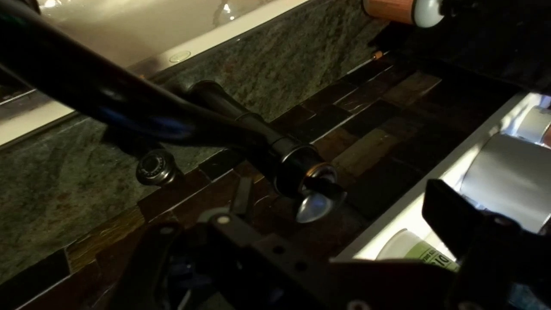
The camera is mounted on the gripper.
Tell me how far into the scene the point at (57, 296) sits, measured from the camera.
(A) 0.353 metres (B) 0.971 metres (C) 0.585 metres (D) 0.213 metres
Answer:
A
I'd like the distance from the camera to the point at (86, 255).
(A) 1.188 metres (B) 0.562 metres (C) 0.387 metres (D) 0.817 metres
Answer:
C
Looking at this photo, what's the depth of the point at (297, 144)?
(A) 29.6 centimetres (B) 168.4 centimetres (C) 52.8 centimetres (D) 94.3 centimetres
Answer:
A
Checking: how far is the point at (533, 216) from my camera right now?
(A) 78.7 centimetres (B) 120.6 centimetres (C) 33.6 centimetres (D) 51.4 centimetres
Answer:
C
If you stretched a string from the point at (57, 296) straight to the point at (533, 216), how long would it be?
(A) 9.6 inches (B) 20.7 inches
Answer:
B
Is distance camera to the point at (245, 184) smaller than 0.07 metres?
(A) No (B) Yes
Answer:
A
